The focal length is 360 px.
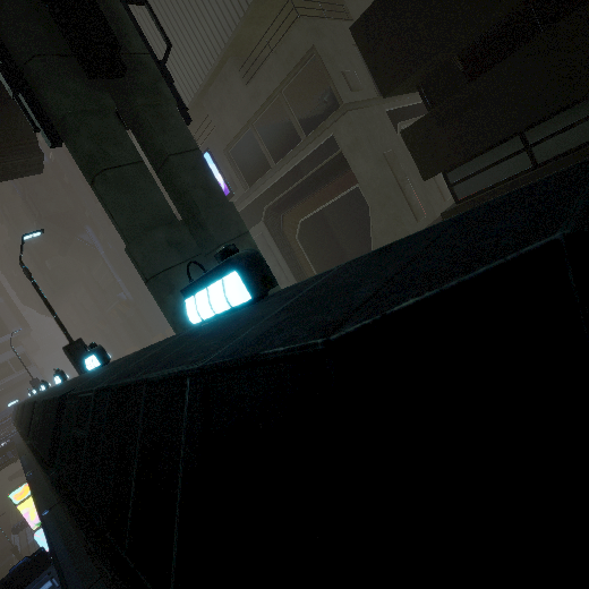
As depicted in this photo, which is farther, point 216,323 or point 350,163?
point 350,163

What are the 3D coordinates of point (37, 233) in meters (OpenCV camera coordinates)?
(-8.69, -2.05, 12.18)

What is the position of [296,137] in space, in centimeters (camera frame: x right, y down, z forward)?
(7, -766, 1768)

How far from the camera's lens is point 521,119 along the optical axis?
26.8 feet

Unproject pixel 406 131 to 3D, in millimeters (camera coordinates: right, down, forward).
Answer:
(3019, -4406, 9846)

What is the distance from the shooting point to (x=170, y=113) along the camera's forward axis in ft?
21.3

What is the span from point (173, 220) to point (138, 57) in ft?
9.89

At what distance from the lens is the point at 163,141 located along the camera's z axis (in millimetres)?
6270

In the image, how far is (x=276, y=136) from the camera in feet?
60.3

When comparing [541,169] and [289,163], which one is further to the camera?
[289,163]

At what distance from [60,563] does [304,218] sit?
16.6 m

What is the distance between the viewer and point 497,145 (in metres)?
8.90

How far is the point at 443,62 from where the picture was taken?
31.6 ft

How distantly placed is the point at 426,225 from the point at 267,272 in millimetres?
15784

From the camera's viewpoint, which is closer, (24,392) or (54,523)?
(54,523)

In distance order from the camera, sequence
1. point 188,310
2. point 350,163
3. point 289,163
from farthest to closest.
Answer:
point 289,163, point 350,163, point 188,310

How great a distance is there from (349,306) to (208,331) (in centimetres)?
183

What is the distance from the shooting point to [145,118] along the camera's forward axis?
620cm

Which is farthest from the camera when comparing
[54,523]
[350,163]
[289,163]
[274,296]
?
[289,163]

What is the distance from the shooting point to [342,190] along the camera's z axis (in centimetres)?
1709

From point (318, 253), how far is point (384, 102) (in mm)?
7909

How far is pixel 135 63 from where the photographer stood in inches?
245

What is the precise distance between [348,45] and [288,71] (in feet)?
10.2
